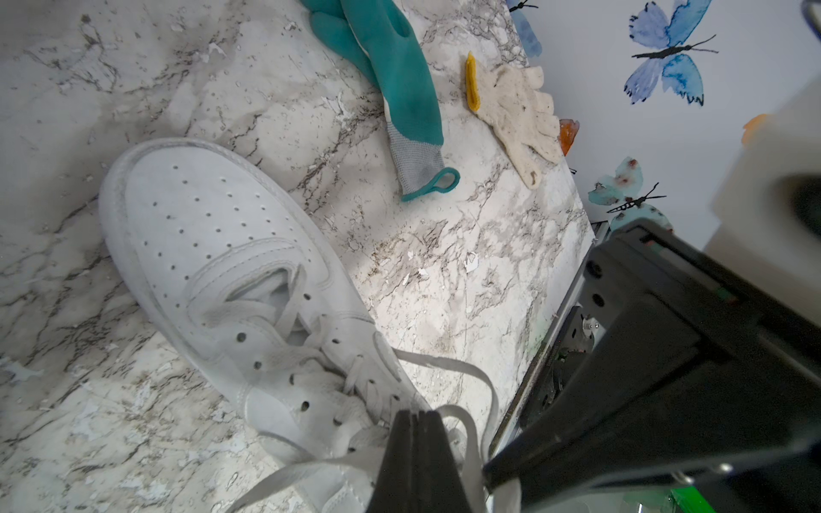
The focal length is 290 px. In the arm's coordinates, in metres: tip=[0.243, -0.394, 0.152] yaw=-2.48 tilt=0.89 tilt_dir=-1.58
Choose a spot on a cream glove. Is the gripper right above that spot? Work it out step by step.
Cream glove: at (520, 111)
Going straight down, the gripper lands at: (362, 400)
Error right in the picture ≈ 0.260 m
Error up in the picture ≈ 0.287 m
Picture right, in the arm's axes = (cos(yaw), sin(yaw)) = (cos(-2.48), sin(-2.48)) = (-0.789, -0.614)
Picture up, in the arm's axes = (-sin(yaw), cos(yaw)) = (0.614, -0.789)
Move = error right × picture right + error up × picture up = 0.260 × (-0.789, -0.614) + 0.287 × (0.614, -0.789) = (-0.029, -0.386) m
Target = tip + move = (0.243, -0.394) + (-0.029, -0.386) = (0.214, -0.780) m
Length of the move = √((-0.029)² + (-0.386)²) = 0.387 m
Lined up (within 0.02 m)? 0.387 ≥ 0.02, so no
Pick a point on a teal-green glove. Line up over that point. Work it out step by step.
Teal-green glove: at (400, 75)
Going straight down, the gripper lands at: (362, 400)
Error right in the picture ≈ 0.055 m
Error up in the picture ≈ 0.217 m
Picture right, in the arm's axes = (cos(yaw), sin(yaw)) = (cos(-2.48), sin(-2.48)) = (-0.789, -0.614)
Picture up, in the arm's axes = (-sin(yaw), cos(yaw)) = (0.614, -0.789)
Move = error right × picture right + error up × picture up = 0.055 × (-0.789, -0.614) + 0.217 × (0.614, -0.789) = (0.090, -0.205) m
Target = tip + move = (0.243, -0.394) + (0.090, -0.205) = (0.333, -0.599) m
Length of the move = √(0.090² + (-0.205)²) = 0.224 m
Lined up before moving (within 0.02 m)? 0.224 ≥ 0.02, so no
